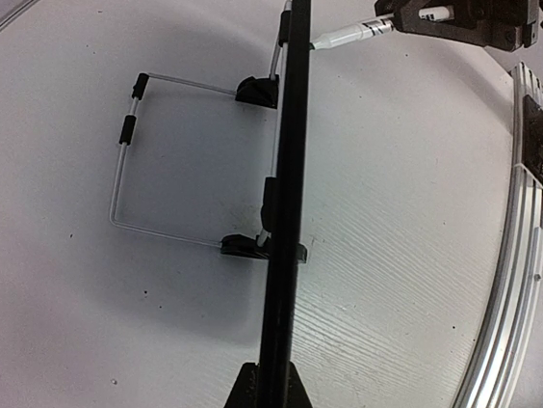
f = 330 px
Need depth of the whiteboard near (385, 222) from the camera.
Depth: 0.329 m.
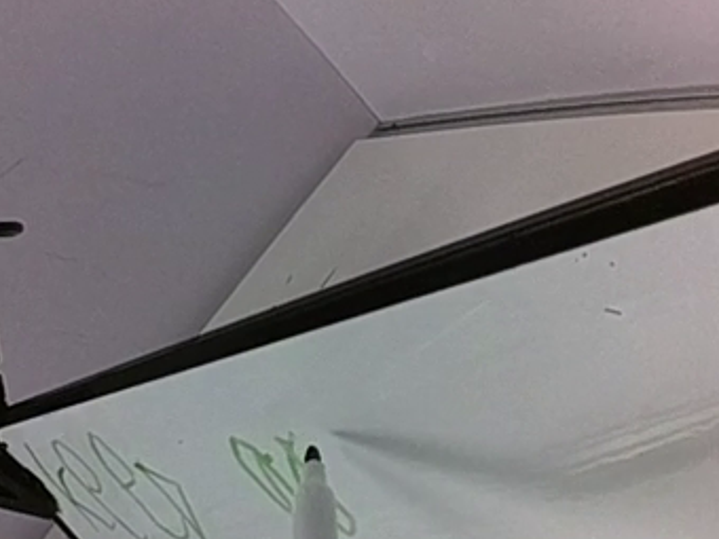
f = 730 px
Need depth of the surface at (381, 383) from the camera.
Depth: 0.134 m.
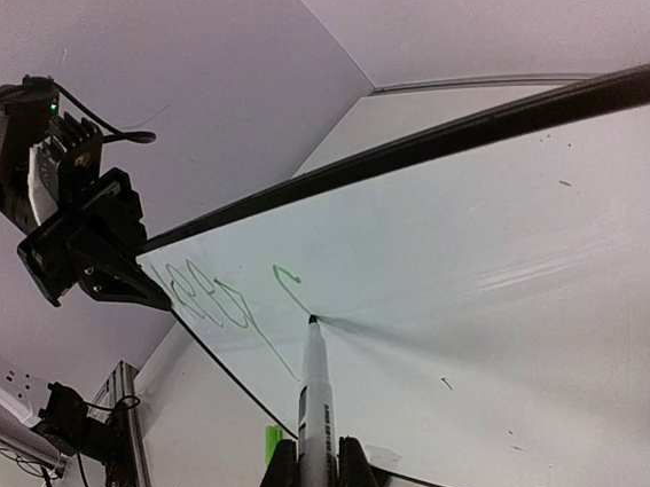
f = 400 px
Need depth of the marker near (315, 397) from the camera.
Depth: 0.107 m.
